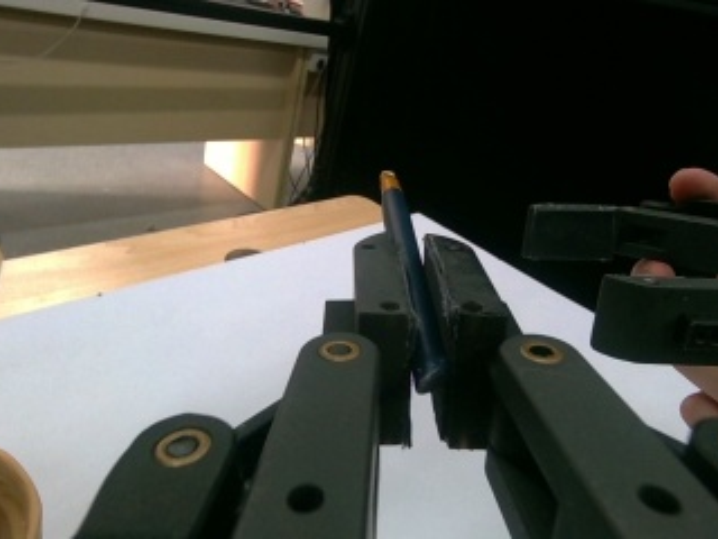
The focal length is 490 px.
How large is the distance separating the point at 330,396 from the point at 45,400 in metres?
0.277

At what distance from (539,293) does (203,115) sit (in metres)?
1.420

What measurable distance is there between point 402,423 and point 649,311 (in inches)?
3.60

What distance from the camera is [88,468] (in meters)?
0.246

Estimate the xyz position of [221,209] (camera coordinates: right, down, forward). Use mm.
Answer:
(-568, -245, 2008)

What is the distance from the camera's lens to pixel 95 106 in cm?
138.5

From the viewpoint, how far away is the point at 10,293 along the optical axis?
0.365 m

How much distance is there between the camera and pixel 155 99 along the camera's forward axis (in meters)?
1.491

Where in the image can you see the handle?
(416,284)

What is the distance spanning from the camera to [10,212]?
1660 millimetres

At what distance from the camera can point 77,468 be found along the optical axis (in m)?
0.244

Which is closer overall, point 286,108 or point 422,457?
point 422,457

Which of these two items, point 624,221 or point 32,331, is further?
point 32,331

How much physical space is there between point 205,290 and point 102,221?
157.8 centimetres

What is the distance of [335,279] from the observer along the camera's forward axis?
45.1 centimetres

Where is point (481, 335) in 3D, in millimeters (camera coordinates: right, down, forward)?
(20, 11, 81)

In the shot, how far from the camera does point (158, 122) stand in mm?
1536

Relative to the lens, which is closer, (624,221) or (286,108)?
(624,221)
